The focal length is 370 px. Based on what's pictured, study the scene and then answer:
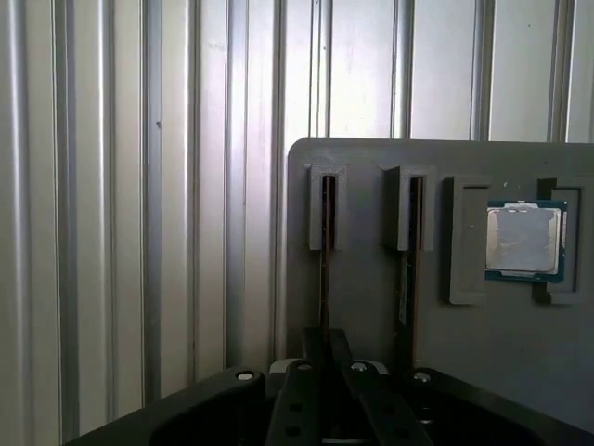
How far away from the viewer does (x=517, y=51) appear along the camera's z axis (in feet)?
0.567

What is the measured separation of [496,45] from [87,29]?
0.623ft

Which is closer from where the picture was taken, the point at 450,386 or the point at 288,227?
the point at 450,386

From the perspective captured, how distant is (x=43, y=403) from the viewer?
17.4 cm

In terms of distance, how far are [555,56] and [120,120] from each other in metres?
0.208

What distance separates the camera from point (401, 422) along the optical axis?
0.082m

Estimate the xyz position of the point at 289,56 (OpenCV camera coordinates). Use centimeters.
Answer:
(-0.4, -7.9, 16.9)

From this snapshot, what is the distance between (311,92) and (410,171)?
60 millimetres

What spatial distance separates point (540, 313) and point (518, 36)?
13.3 centimetres

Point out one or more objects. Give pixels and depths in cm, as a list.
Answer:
- ram (326, 233): 15.1 cm
- gray holder (371, 296): 17.2 cm
- bare tabletop (139, 185): 17.0 cm
- square silver chip (525, 239): 16.4 cm

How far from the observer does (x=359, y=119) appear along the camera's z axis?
17.2 centimetres

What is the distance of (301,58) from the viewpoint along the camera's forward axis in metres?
0.170

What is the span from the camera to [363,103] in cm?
17.1

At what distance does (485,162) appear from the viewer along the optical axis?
0.556ft

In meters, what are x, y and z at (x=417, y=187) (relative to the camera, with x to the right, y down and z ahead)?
(0.048, -0.016, 0.148)

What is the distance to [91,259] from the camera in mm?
171

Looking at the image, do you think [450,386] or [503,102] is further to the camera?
[503,102]
